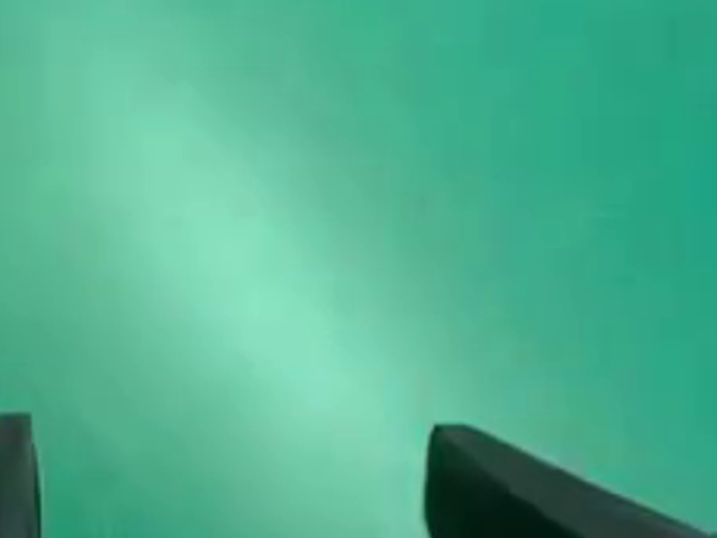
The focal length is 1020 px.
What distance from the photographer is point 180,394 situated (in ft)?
0.836

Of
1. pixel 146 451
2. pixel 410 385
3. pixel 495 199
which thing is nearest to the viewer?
pixel 146 451

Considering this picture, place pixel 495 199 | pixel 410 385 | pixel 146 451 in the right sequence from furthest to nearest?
pixel 495 199 → pixel 410 385 → pixel 146 451

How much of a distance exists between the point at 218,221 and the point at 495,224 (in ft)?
0.246

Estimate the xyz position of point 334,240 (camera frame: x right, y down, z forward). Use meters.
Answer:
(-0.007, -0.008, 0.277)

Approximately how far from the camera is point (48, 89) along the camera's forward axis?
10.64 inches

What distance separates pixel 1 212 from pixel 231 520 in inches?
3.87

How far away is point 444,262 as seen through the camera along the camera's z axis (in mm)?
283

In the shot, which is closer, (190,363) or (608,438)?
(190,363)

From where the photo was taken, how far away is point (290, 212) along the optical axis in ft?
0.908

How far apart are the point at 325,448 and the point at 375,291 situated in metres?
0.044

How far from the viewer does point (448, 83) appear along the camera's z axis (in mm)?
300

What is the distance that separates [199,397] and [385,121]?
0.307ft

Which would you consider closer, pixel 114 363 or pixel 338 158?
pixel 114 363

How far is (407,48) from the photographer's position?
0.985 ft

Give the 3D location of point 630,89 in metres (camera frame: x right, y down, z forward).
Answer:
(0.075, -0.051, 0.313)

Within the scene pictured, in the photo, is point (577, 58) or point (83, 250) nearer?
point (83, 250)

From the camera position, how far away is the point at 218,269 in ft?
0.877

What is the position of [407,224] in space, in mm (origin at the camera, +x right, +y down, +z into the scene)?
(12, -12, 284)

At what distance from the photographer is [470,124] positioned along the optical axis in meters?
0.297

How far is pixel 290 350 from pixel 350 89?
0.077 meters

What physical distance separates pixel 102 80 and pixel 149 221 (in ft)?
0.141

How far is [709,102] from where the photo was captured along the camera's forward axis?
31.8 cm
